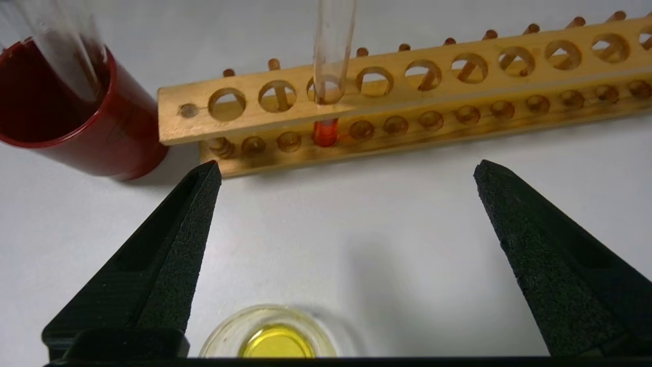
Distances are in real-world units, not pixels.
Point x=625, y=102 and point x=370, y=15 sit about 0.234m from each other.
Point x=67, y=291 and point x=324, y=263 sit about 0.200m from each other.
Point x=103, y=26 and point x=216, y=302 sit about 0.290m from each other.
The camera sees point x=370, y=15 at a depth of 0.317m.
